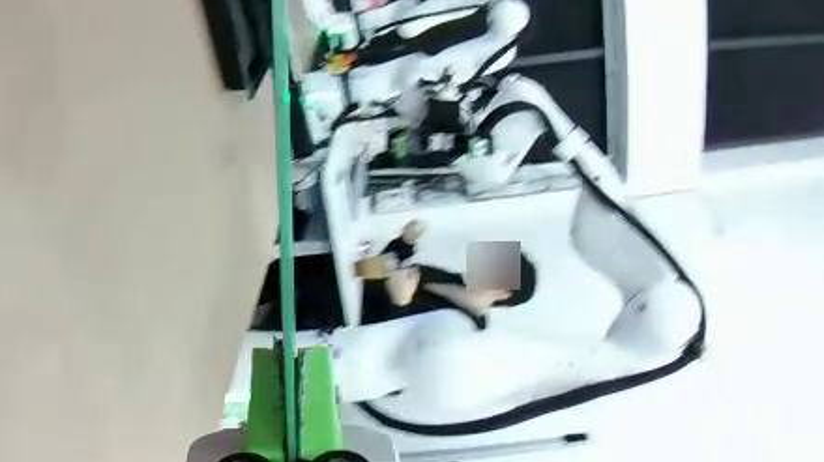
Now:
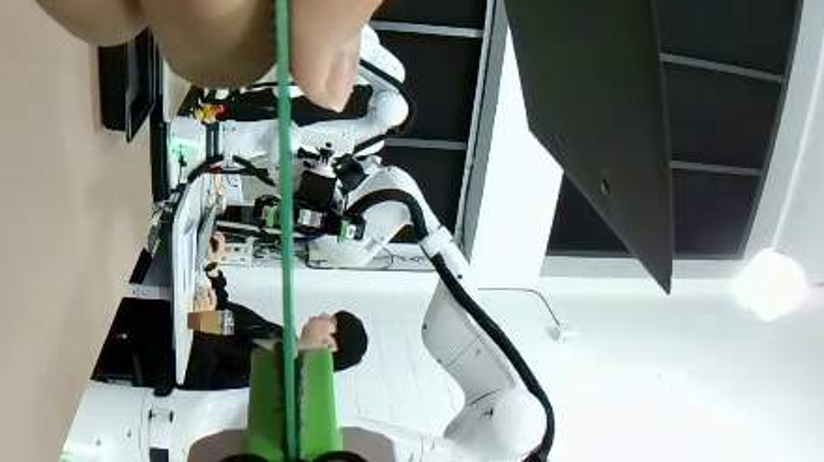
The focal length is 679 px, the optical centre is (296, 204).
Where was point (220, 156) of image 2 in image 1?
[355, 103]
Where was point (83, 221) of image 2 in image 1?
[221, 178]
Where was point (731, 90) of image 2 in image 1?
out of view
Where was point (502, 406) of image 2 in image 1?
[654, 302]
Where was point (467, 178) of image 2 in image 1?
[610, 85]
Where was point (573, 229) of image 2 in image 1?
[725, 120]
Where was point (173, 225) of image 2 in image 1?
[323, 180]
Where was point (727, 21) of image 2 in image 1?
out of view
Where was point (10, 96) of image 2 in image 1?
[126, 74]
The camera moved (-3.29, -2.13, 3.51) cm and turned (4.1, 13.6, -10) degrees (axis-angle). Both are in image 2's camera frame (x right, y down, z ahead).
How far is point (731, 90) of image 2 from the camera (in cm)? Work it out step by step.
In image 1: out of view, so can't triangulate
Estimated depth ≈ 487.5 cm
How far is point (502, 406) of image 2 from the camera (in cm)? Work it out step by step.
In image 1: (654, 302)
Lens distortion: too large to triangulate
Estimated depth ≈ 89.7 cm
